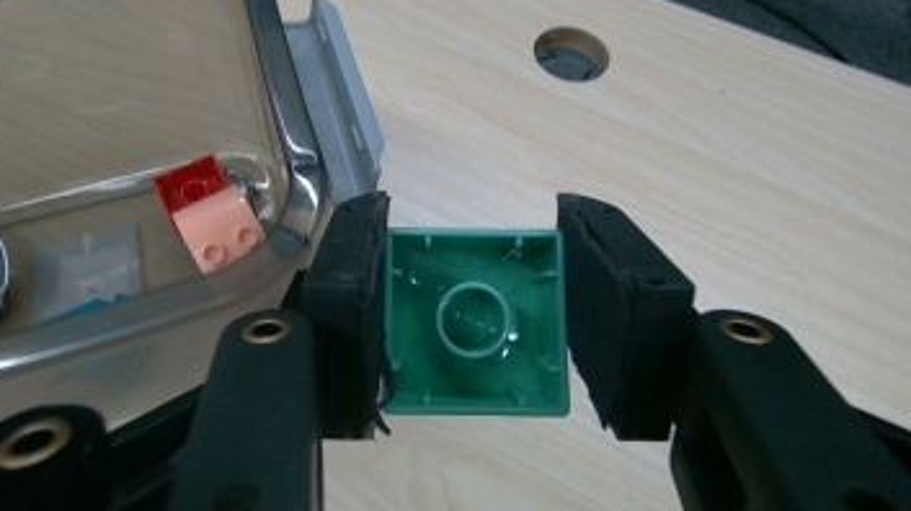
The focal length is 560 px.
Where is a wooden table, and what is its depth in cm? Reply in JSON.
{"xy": [716, 150], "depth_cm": 33.2}
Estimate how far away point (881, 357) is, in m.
0.271
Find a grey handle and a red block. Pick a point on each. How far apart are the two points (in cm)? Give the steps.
Grey handle: at (339, 96), depth: about 20.5 cm
Red block: at (192, 187), depth: about 27.6 cm
Offset in the image plane: about 8.9 cm
Depth offset = 27.6 - 20.5 = 7.1 cm
Distance = sqrt(offset in the image plane^2 + depth offset^2) = sqrt(8.9^2 + 7.1^2) = 11.4 cm
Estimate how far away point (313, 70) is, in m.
0.217
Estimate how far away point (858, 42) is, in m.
1.315
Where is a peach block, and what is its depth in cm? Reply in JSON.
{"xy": [220, 233], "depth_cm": 25.2}
